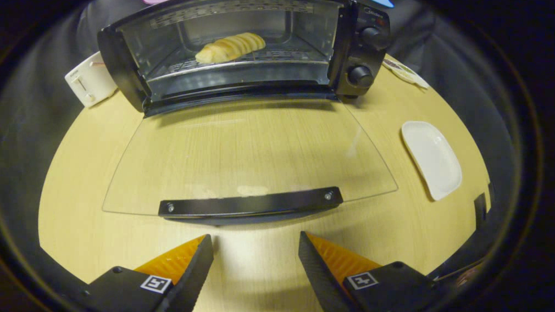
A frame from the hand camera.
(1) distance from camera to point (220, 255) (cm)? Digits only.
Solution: 13.7
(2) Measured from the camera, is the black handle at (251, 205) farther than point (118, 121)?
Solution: No
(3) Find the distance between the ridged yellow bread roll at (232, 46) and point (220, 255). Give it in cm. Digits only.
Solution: 25.8
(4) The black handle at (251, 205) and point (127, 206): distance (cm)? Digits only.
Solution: 16.3
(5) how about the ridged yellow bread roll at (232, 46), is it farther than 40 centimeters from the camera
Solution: No
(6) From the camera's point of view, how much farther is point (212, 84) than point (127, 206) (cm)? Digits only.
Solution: 7.6
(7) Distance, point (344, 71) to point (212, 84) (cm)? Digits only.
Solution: 18.2
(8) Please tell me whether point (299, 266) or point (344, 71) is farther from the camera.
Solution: point (344, 71)
